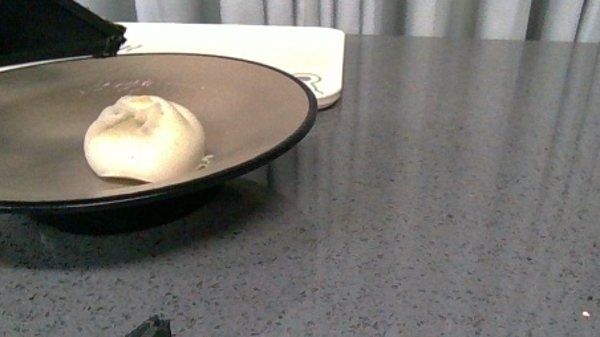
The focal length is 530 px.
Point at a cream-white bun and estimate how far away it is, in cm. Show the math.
Pixel: (144, 137)
Opposite edges: (85, 138), (203, 138)
Size in the image = 203 - 85 = 118 px
Actual size: about 5.7 cm
Distance from the camera = focal length * actual size / size in the image = 530 * 5.7 / 118 = 25.6 cm
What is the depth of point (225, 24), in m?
0.688
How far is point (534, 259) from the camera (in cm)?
25.8
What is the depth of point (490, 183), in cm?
33.0
